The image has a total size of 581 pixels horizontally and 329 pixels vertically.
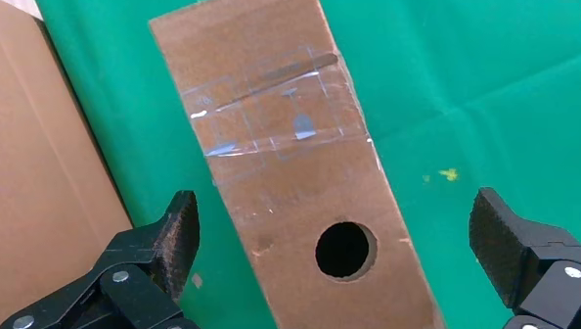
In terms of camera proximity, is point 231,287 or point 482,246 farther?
point 231,287

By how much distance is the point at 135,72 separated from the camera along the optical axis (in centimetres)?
35.4

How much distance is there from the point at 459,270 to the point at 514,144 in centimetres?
12.4

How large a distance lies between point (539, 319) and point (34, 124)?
304 millimetres

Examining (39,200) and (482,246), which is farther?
(39,200)

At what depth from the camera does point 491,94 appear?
362 mm

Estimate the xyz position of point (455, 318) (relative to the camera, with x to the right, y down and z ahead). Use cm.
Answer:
(15.5, 14.5, 38.8)

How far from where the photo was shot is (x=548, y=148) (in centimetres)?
36.9

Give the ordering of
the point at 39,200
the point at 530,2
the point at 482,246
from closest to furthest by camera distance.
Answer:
the point at 482,246, the point at 39,200, the point at 530,2

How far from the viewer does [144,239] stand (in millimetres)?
125

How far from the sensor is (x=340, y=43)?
0.359 m

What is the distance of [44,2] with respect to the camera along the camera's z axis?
348 millimetres

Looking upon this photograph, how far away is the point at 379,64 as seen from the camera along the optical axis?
0.360 m

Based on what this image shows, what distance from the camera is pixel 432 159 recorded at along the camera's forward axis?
36.7 centimetres

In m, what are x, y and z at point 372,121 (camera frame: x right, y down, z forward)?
(0.070, -0.036, 0.365)

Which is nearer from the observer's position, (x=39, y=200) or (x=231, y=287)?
(x=39, y=200)

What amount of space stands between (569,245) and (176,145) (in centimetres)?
30.4

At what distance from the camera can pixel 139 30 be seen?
0.351 metres

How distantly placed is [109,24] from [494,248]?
33.2 centimetres

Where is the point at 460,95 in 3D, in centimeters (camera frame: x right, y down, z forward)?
(14.6, -5.9, 36.1)

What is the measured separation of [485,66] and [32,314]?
365 mm

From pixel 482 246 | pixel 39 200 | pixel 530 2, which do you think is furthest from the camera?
pixel 530 2

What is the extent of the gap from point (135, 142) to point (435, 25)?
0.882 ft
